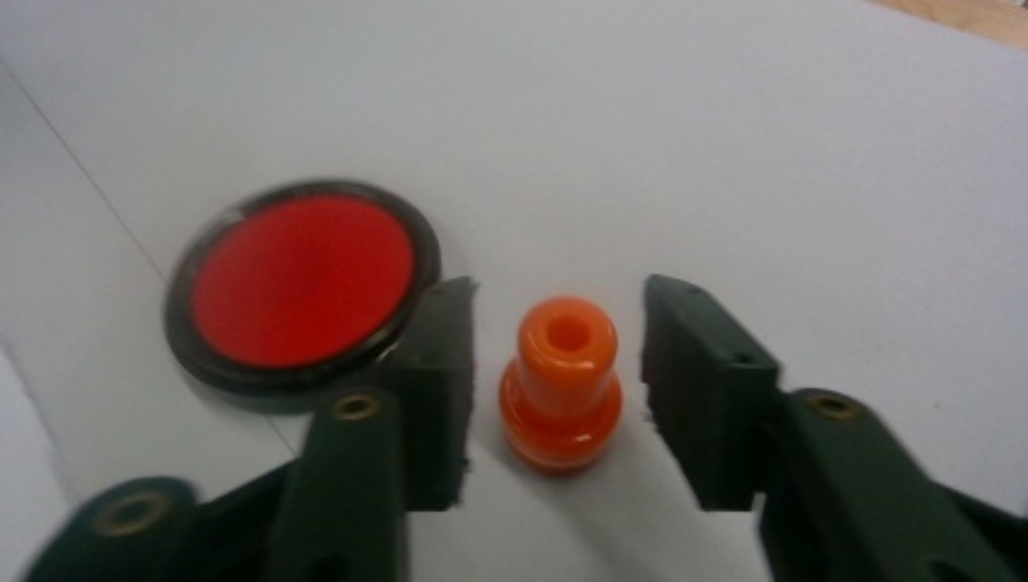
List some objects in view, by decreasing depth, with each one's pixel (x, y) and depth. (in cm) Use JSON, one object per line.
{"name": "red round button", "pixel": [304, 280], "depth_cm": 13.3}
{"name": "orange plastic peg", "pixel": [561, 398], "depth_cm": 9.6}

